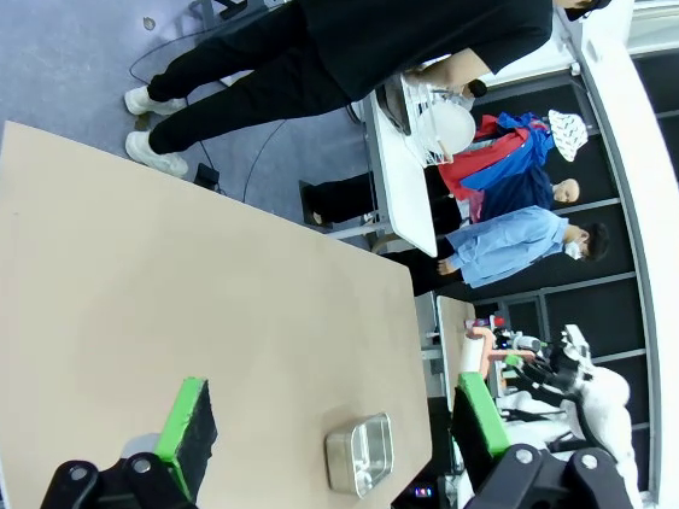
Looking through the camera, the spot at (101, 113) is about 1.3 metres away.
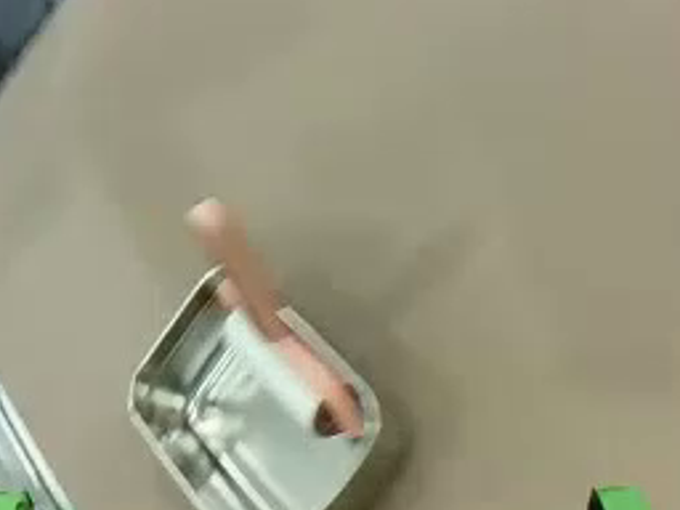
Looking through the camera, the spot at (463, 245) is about 0.6 metres away.
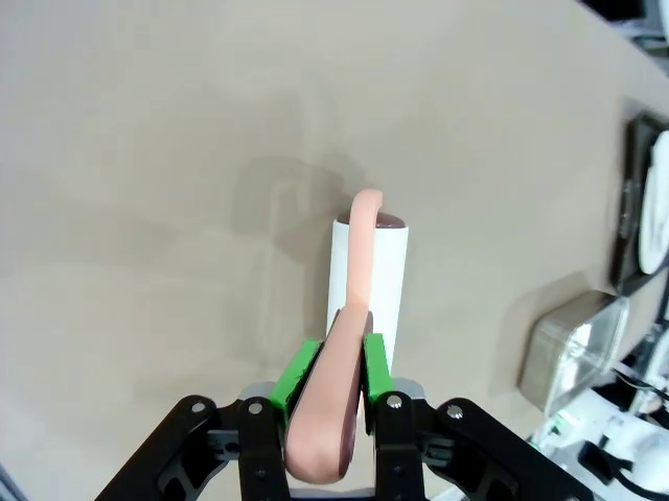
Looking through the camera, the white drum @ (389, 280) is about 0.2 metres away.
